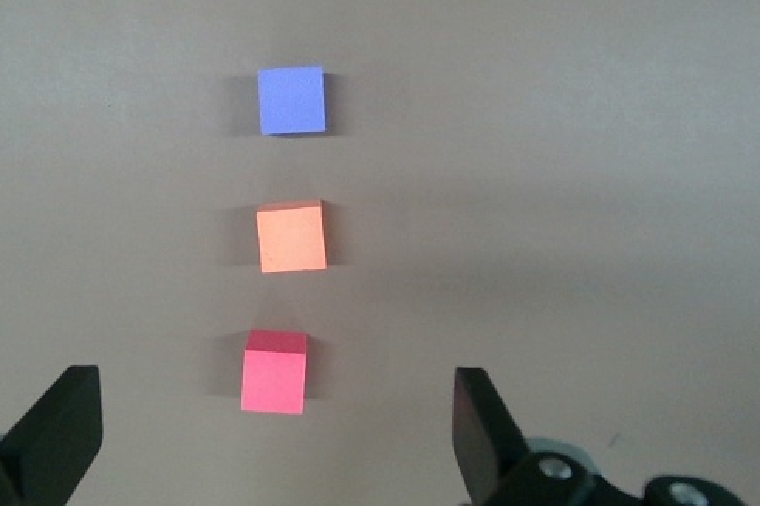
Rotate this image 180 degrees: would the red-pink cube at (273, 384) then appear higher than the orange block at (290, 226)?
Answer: yes
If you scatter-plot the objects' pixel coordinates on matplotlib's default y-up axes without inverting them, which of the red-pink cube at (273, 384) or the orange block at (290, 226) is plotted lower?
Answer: the orange block
